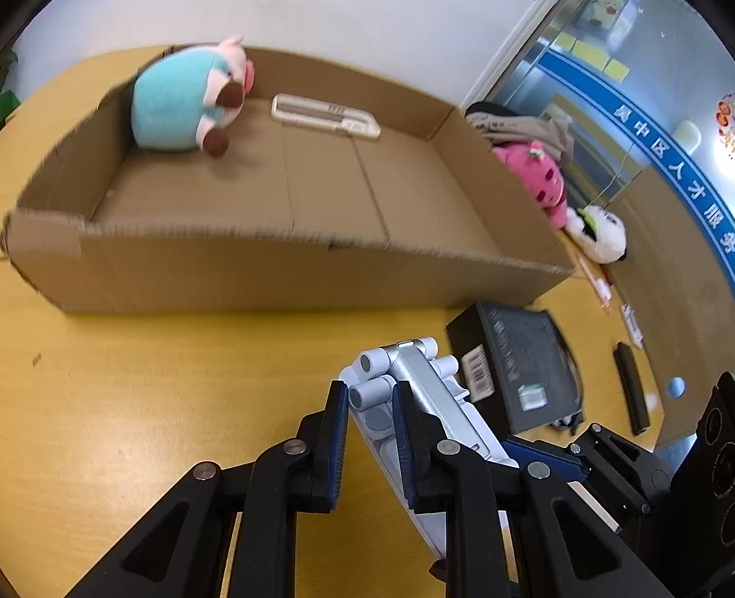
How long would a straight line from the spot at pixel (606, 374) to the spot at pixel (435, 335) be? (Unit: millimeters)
345 mm

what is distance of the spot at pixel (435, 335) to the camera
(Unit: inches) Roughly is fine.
9 in

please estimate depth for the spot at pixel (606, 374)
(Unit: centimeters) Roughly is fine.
34 cm

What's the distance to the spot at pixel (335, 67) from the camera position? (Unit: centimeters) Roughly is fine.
32 cm

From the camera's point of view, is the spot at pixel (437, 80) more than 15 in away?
yes

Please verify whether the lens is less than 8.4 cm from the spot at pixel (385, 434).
no

